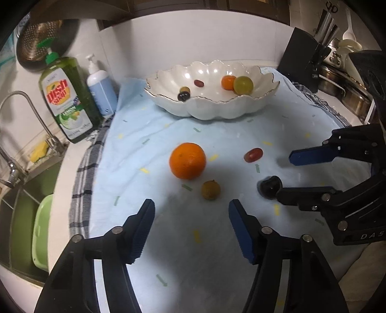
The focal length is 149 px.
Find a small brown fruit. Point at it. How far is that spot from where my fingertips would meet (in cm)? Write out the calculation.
Where the fingertips would meet: pixel (190, 202), depth ≈ 13.1 cm
Small brown fruit: pixel (210, 190), depth ≈ 15.8 cm
Ahead = object depth − fingertip depth = 15.8 − 13.1 = 2.7 cm
Right of the fingertips ≈ 2.2 cm
Down from the fingertips ≈ -0.6 cm
Distance = √(ahead² + right² + down²) = √(2.7² + 2.2² + (-0.6)²) = 3.5 cm
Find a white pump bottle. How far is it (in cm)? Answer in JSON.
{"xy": [100, 89], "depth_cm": 27.1}
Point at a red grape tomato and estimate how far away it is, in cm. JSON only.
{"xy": [253, 155], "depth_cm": 18.8}
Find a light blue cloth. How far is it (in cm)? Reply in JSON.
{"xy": [149, 135], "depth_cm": 25.3}
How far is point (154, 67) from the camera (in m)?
0.347
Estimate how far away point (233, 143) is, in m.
0.220
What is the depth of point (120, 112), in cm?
32.7
